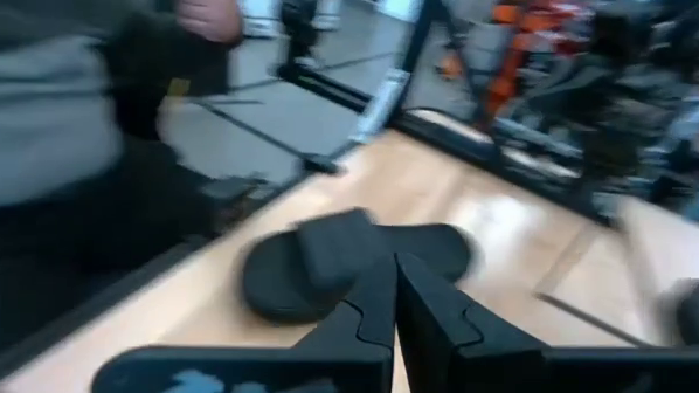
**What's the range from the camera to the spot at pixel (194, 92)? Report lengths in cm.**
About 226.5 cm

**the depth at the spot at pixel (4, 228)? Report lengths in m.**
About 0.526 m

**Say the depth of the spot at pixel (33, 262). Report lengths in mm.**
About 528 mm

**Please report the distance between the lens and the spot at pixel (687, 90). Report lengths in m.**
About 0.347 m

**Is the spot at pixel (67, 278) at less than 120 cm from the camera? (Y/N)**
Y

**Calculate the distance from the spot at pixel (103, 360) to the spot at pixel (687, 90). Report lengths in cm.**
About 53.7 cm

